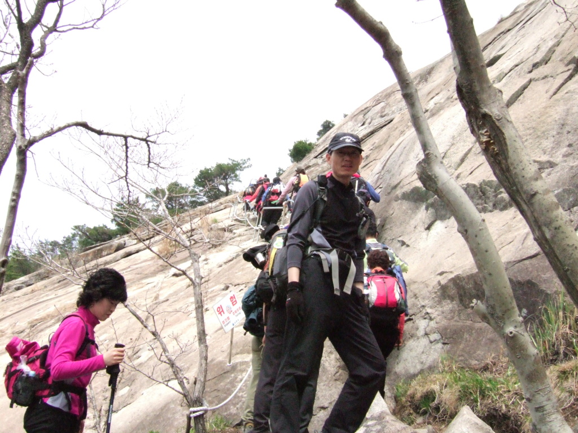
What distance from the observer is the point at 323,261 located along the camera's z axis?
10.8ft

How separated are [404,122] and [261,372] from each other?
10.6 meters

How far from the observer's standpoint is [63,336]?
3.21 metres

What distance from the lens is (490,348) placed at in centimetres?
487

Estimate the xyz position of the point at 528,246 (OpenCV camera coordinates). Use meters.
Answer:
(2.62, 0.33, 5.43)

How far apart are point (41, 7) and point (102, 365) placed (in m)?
3.61

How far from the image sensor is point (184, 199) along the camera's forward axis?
6.90 m

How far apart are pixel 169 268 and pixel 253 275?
488 centimetres

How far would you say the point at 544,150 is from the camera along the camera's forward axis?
641 centimetres

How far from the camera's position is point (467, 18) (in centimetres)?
296

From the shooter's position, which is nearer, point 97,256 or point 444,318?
point 444,318

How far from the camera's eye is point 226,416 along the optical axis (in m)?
5.79

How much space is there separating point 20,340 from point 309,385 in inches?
76.2

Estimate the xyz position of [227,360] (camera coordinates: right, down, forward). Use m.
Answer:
(-0.86, 2.02, 6.94)

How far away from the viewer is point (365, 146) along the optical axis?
48.3ft

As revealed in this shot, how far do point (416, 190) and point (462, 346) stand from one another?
3469 mm

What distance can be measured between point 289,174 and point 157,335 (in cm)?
1572

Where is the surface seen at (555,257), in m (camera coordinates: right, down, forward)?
(1.52, 0.24, 2.83)

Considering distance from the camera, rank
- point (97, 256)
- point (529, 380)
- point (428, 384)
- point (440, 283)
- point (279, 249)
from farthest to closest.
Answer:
point (97, 256), point (440, 283), point (428, 384), point (279, 249), point (529, 380)

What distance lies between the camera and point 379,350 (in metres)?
3.34

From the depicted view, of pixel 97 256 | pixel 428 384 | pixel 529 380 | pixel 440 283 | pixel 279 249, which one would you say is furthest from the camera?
pixel 97 256

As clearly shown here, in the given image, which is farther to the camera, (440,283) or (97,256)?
(97,256)

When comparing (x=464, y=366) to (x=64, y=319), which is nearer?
(x=64, y=319)
